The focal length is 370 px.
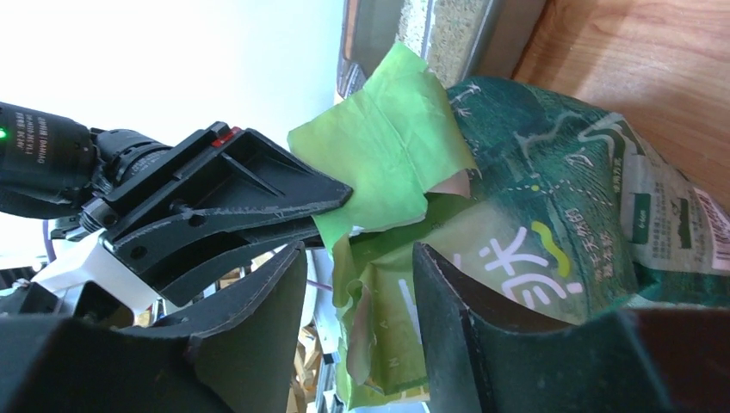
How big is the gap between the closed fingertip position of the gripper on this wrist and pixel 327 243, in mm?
32

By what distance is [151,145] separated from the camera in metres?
0.249

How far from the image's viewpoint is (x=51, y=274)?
191 millimetres

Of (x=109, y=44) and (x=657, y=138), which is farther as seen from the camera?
(x=109, y=44)

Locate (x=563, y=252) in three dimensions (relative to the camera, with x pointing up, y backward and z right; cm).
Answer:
(-1.9, -14.5, 8.0)

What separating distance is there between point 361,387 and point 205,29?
764mm

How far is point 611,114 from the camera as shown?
181 mm

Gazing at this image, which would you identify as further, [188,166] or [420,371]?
[188,166]

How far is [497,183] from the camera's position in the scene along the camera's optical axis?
0.176m

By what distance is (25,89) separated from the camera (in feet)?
2.205

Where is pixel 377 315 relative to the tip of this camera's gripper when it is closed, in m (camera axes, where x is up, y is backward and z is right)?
(-0.025, 0.005, 0.012)

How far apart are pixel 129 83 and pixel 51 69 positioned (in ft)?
0.400

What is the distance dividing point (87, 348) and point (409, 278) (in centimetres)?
13.1

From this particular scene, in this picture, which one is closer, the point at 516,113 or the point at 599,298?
the point at 599,298

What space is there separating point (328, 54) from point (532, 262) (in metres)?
0.760

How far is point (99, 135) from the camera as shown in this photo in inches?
10.57

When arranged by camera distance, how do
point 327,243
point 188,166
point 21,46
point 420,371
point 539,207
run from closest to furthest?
1. point 420,371
2. point 539,207
3. point 327,243
4. point 188,166
5. point 21,46

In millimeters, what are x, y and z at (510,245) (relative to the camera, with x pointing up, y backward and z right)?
(-17, -154, 62)

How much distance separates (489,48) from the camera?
273mm

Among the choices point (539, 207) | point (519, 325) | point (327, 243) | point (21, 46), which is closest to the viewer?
point (519, 325)

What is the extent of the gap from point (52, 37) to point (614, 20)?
830 mm

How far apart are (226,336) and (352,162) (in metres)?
0.148

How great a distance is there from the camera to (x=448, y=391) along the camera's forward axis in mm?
87

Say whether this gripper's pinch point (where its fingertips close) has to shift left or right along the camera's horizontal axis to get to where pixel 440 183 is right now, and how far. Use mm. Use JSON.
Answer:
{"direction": "right", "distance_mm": 43}

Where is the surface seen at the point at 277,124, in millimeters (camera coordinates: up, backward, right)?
(188, -867, -197)

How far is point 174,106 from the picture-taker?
77.2 centimetres

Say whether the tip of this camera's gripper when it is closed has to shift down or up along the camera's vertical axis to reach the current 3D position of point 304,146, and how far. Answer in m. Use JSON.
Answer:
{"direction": "up", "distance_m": 0.053}
